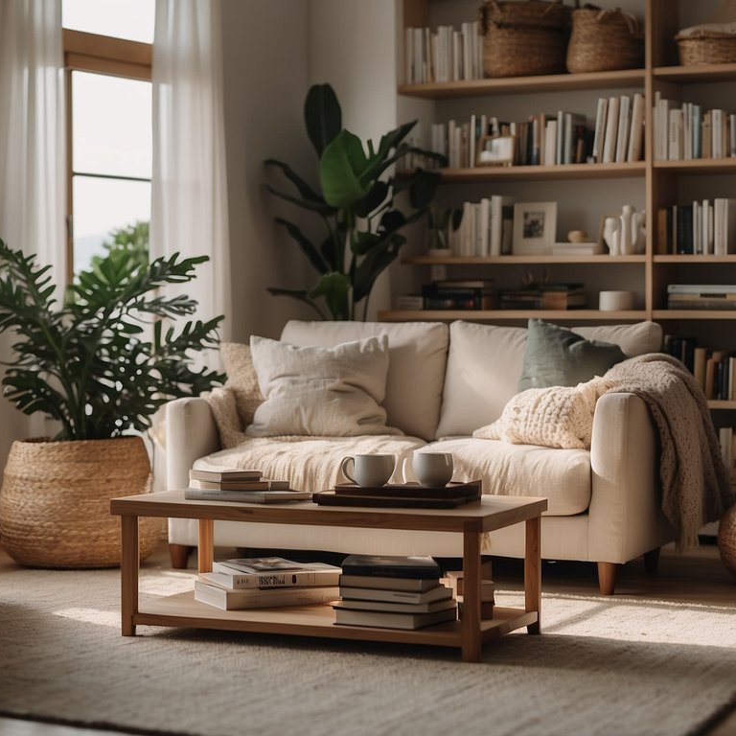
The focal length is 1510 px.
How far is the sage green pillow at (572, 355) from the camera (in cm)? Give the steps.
Opposite edges: (523, 356), (626, 356)
Real size ≈ 34.2 cm
Size in the image = 626 - 523 = 103 px
Depth = focal length × real size / size in the image = 1510 × 34.2 / 103 = 501.4 cm
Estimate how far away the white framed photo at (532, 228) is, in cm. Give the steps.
Opposite edges: (534, 202), (534, 255)
Real size ≈ 23.5 cm
Size in the image = 255 - 202 = 53 px
Depth = focal length × real size / size in the image = 1510 × 23.5 / 53 = 669.5 cm
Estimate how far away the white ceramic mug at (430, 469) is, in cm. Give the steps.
Opposite edges: (400, 469), (454, 469)
Real size ≈ 13.0 cm
Size in the image = 454 - 400 = 54 px
Depth = focal length × real size / size in the image = 1510 × 13.0 / 54 = 363.5 cm
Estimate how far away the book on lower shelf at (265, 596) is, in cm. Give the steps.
Opposite edges: (193, 590), (338, 599)
Real size ≈ 37.6 cm
Size in the image = √((338 - 193)² + (599 - 590)²) = 145 px
Depth = focal length × real size / size in the image = 1510 × 37.6 / 145 = 391.6 cm
